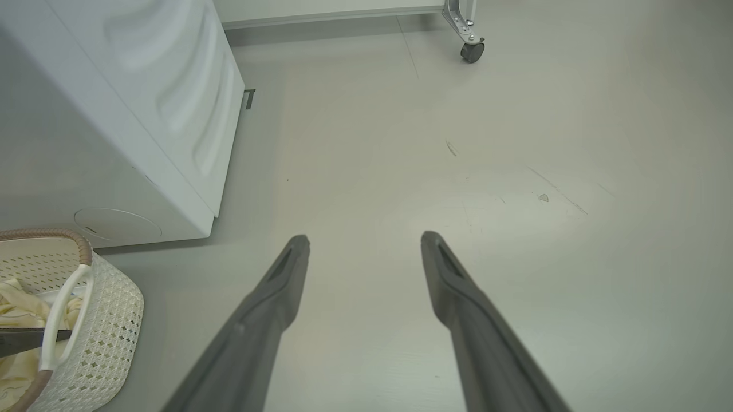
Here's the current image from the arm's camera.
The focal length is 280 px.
Query: what depth is the spot at (551, 293) at
(Unit: centimeters) Leave out the unit.
Result: 43
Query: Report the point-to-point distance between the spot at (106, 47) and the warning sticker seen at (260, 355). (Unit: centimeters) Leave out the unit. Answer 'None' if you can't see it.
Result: None
Query: How much extra distance from the camera does the spot at (680, 288) have compared with the white washing machine seen at (143, 114) (centimeters)? Leave out the unit. Answer 'None' if you can't see it.
Result: 9
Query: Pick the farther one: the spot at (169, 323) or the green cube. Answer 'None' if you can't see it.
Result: None
Query: distance from camera to the basket (centimeters)? Leave out the unit. Answer 'None' if you can't see it.
Result: 34
